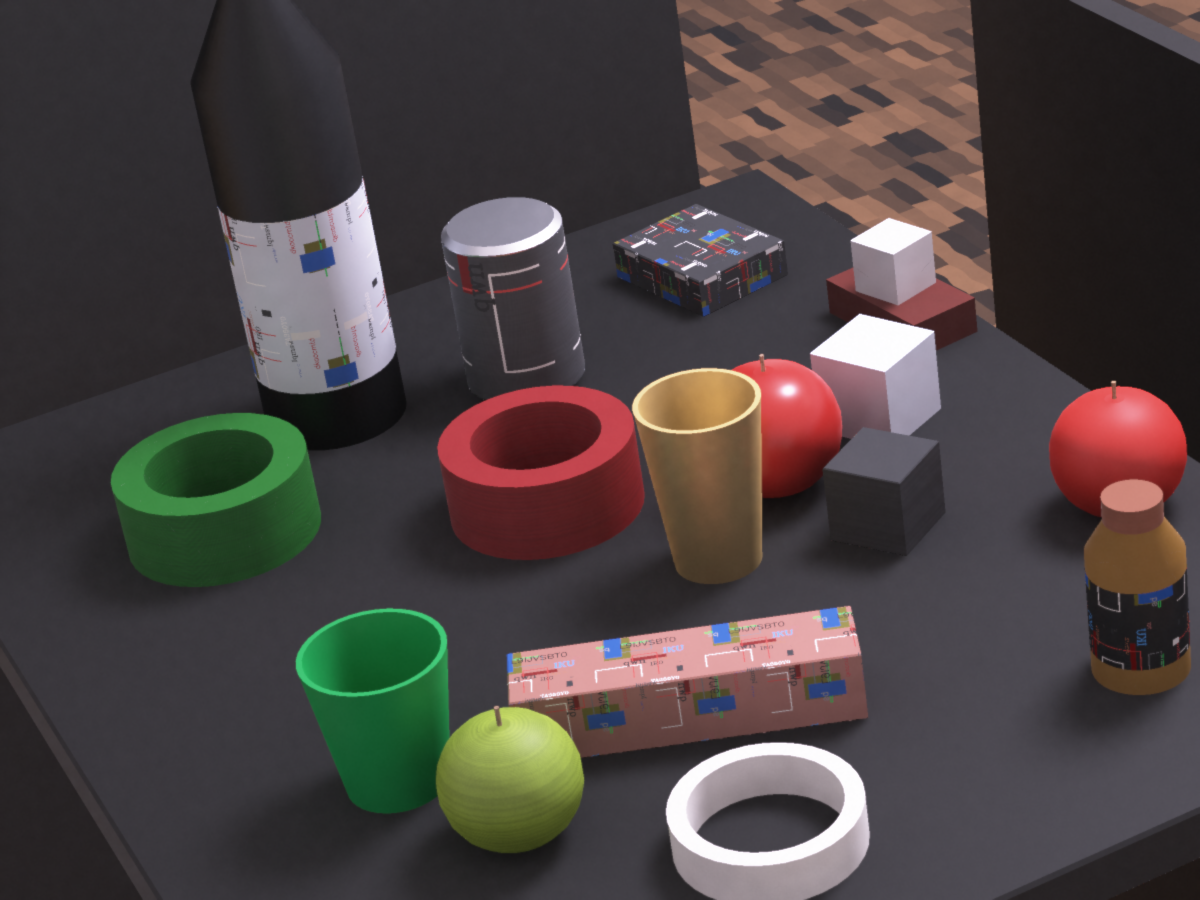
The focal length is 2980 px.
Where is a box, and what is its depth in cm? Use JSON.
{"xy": [696, 682], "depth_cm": 148.5}
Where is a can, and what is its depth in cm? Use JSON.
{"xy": [513, 296], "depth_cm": 178.7}
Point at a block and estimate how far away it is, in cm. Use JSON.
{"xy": [880, 375], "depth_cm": 170.2}
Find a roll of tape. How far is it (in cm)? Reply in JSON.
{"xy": [545, 496], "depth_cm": 165.4}
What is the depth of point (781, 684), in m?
1.49
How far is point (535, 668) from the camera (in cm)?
151.0
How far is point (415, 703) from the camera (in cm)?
145.1
